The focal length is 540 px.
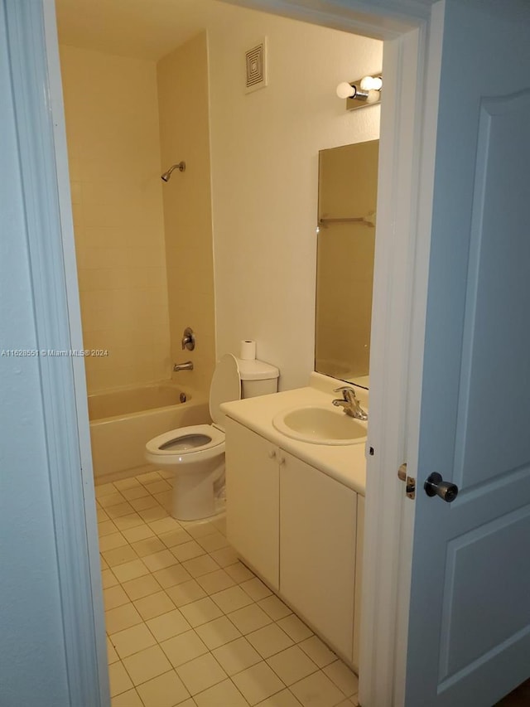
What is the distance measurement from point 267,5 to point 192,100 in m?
2.47

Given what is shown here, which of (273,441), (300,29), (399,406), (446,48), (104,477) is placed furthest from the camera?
(104,477)

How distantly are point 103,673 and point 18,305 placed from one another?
72 centimetres

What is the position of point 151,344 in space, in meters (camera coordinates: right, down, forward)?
(-0.85, -0.07, 4.04)

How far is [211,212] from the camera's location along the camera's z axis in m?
3.28

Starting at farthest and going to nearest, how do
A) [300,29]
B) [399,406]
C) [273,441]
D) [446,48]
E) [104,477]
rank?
1. [104,477]
2. [300,29]
3. [273,441]
4. [399,406]
5. [446,48]

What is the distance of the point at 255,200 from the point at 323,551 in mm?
1815

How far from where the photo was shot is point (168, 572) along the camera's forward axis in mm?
2471

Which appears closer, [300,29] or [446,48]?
[446,48]

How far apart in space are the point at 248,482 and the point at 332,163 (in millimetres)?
1414

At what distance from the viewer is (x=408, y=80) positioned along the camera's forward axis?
122 centimetres

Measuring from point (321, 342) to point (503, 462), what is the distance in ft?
3.80

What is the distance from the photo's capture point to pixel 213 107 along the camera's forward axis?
3.11 meters

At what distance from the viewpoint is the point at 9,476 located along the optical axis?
2.91 ft

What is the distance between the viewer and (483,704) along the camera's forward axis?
5.50 feet

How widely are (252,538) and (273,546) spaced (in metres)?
0.17

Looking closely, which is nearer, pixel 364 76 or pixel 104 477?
pixel 364 76

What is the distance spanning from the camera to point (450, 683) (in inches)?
61.9

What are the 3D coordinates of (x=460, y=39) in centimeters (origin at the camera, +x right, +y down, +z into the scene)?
(42, -68, 116)

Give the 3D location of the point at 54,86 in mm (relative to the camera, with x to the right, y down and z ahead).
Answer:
(-320, -405, 819)

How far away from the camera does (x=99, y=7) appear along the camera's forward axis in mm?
2752

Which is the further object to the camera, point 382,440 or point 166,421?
point 166,421

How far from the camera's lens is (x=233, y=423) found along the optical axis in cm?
231
